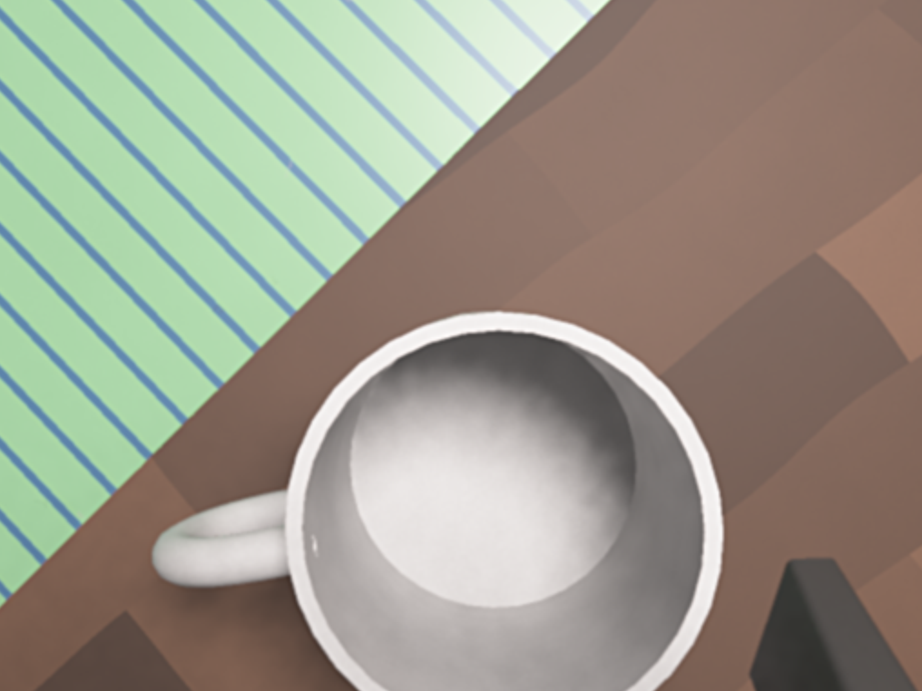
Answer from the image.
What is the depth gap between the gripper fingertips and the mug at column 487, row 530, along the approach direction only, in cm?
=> 10.8 cm.
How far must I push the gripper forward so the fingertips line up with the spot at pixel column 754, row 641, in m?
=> 0.089 m.
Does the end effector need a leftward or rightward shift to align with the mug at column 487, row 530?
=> Right.
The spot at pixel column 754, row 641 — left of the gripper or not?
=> Nope.
